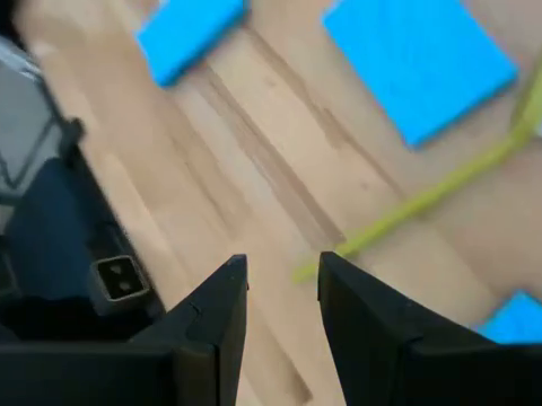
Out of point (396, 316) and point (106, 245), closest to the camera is point (396, 316).
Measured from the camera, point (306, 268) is 10.4 in away.
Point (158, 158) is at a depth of 13.5 in.
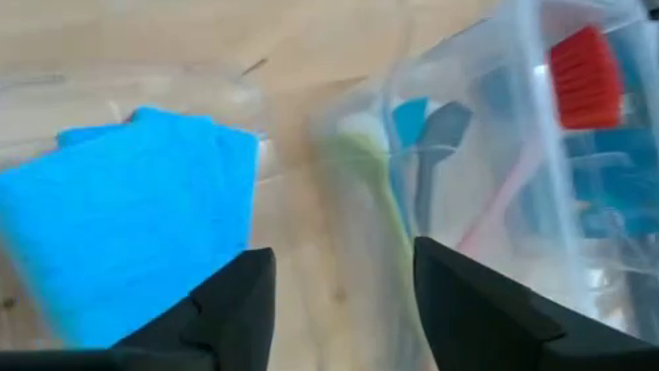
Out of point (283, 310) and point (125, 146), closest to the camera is point (125, 146).
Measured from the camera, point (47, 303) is 6.2 in away.
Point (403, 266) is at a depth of 11.8 in.
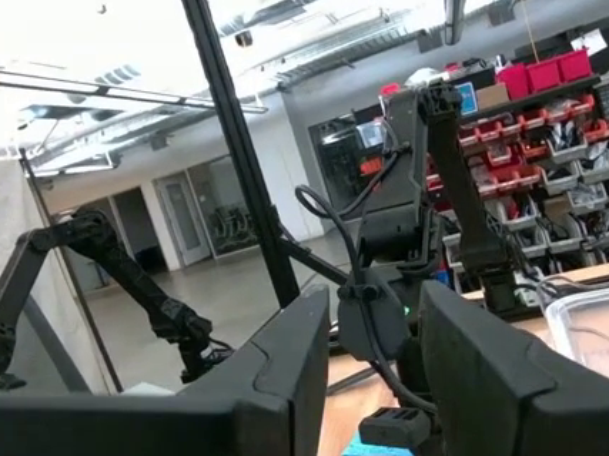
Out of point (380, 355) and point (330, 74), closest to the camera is point (380, 355).
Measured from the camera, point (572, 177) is 78.9 in away.
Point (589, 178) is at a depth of 77.6 in.
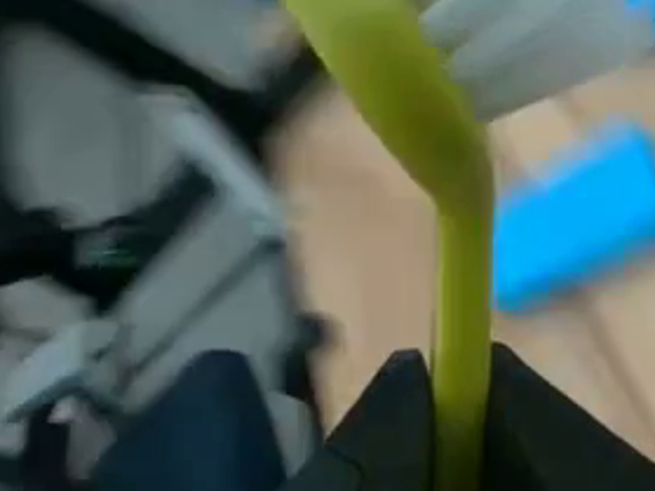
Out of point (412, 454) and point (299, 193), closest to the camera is point (412, 454).
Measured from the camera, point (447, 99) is 3.0 in away.
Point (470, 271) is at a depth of 3.2 in.
